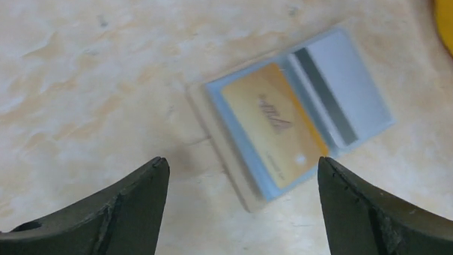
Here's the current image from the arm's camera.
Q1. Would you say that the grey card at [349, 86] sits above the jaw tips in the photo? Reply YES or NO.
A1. YES.

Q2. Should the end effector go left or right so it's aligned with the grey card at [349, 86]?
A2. Right.

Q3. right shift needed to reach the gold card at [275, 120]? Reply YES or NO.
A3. YES.

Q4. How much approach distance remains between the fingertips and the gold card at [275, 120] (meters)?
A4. Approximately 0.082 m.

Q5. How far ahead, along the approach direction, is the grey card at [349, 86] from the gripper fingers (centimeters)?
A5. Approximately 11.4 cm.

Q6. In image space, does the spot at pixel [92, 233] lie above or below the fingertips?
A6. Below.

